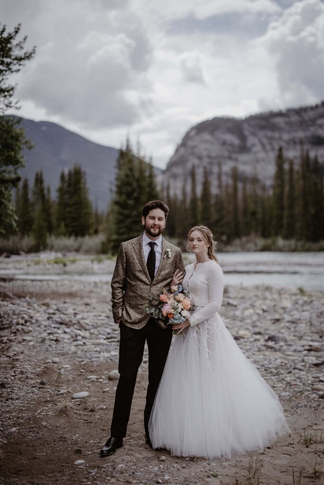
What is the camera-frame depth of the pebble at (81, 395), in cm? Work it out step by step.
Edges: (71, 397), (89, 393)
Actual size across the line of sight ≈ 26.7 cm
Size in pixels = sqrt((89 - 71)^2 + (397 - 393)^2) = 18 px
Focal length ≈ 370 px
Depth = focal length * actual size / size in pixels = 370 * 26.7 / 18 = 548.8 cm
